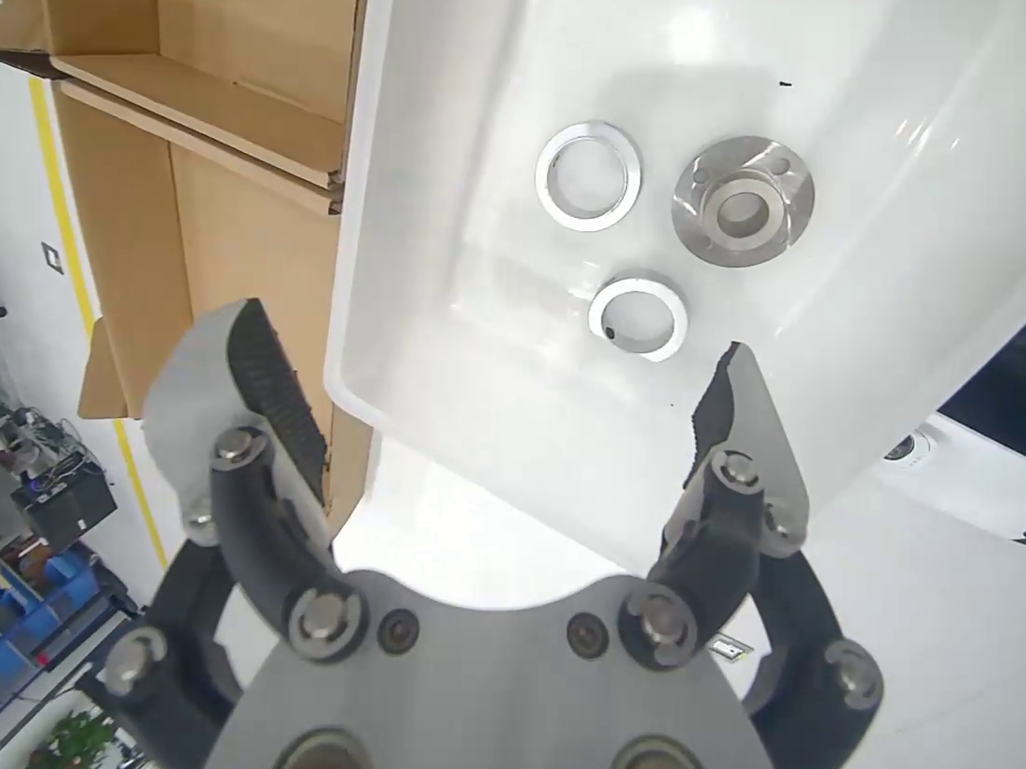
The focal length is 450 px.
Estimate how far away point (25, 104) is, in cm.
147.6
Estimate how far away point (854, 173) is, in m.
0.176
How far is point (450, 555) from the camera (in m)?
0.414
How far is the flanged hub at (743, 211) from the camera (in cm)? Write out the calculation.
Physical size ≈ 5.6 cm
Edge pixels: (743, 136), (743, 267)
Size in the image = 267 − 136 = 131 px
Distance from the camera = focal length × physical size / size in the image = 450 × 5.6 / 131 = 19.2 cm
